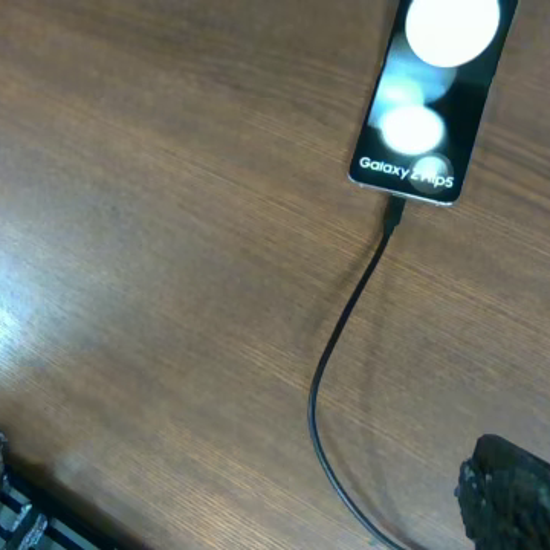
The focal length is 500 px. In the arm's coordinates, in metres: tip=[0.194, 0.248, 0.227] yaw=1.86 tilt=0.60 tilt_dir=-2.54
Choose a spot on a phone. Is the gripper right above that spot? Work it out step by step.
Phone: at (411, 159)
Where the gripper would land: (313, 376)
Gap right in the image ≈ 0.067 m
Gap up in the image ≈ 0.140 m
Image right, in the arm's axes = (cos(yaw), sin(yaw)) = (cos(1.86), sin(1.86)) = (-0.285, 0.958)
Image up, in the arm's axes = (-sin(yaw), cos(yaw)) = (-0.958, -0.285)
Move = gap right × image right + gap up × image up = 0.067 × (-0.285, 0.958) + 0.140 × (-0.958, -0.285) = (-0.153, 0.024) m
Target = tip + move = (0.194, 0.248) + (-0.153, 0.024) = (0.041, 0.272) m
Length of the move = √((-0.153)² + 0.024²) = 0.155 m
Lined up (within 0.02 m)? 0.155 ≥ 0.02, so no
